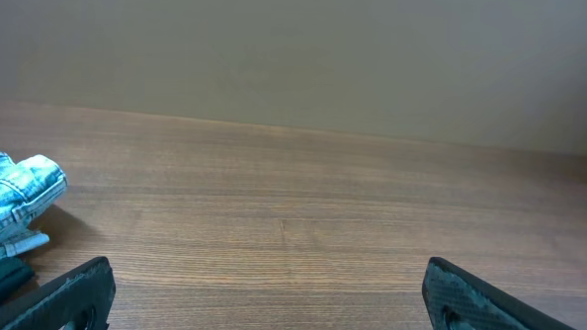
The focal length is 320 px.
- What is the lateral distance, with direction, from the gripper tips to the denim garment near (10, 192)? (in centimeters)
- 21.2cm left
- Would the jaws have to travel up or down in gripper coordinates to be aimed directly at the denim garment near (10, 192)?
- Down
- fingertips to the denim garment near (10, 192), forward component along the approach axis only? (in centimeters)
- Roughly 14.9cm
